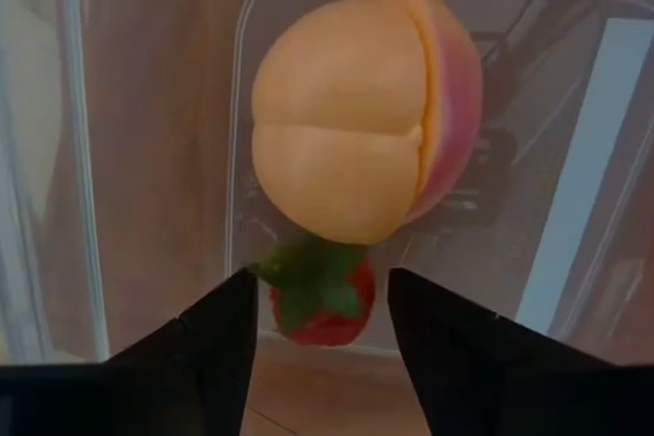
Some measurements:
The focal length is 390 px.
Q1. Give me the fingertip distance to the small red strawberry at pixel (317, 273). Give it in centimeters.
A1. About 0.6 centimeters straight-line.

